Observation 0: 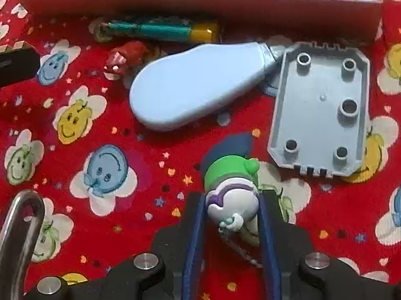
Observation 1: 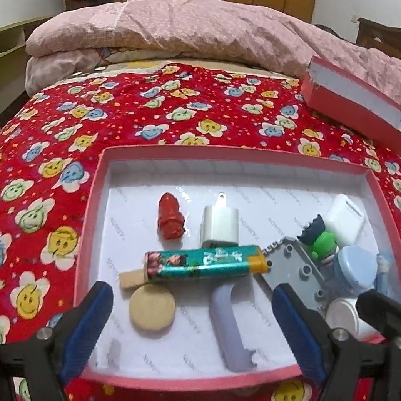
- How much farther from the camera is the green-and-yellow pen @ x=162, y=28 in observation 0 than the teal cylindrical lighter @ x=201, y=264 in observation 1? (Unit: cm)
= 2.9
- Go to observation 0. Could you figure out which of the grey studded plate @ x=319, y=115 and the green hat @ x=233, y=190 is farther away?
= grey studded plate
